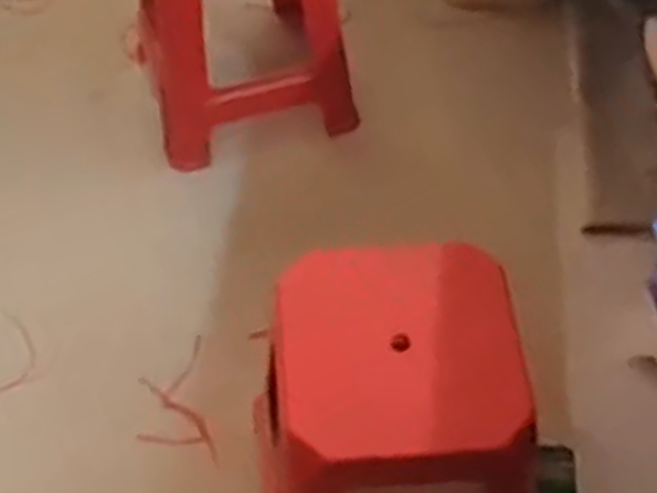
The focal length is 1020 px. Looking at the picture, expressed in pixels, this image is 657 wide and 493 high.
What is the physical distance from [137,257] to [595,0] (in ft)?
4.080

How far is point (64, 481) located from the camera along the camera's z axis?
1.578 m

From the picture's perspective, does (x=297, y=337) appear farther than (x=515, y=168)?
No

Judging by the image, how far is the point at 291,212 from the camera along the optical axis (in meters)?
2.021

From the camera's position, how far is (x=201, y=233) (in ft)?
6.351

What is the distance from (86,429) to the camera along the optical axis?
1.645 meters

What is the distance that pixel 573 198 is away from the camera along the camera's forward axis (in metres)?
1.917

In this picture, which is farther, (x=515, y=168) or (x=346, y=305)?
(x=515, y=168)

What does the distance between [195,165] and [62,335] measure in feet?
1.432

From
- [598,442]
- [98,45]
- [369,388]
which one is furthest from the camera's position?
[98,45]

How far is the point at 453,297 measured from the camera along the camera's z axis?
1.208m

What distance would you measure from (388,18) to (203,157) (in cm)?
66.7

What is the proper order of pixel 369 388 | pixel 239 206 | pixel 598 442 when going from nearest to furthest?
1. pixel 369 388
2. pixel 598 442
3. pixel 239 206

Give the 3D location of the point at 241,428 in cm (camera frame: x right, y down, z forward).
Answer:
(-14.2, 29.3, 165.4)

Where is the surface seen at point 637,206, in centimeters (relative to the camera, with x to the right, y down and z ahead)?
(59.4, -7.8, 197.8)

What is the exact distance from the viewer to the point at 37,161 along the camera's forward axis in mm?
2035

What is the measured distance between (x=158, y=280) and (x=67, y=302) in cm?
16.7

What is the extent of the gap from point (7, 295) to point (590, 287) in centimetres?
104.4

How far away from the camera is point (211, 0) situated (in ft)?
7.486

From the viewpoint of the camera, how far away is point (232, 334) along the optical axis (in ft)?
5.664

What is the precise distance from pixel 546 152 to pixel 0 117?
1115mm

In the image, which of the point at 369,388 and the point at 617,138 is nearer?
the point at 369,388

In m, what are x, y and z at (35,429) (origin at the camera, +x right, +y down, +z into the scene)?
(-0.477, 0.298, 1.653)
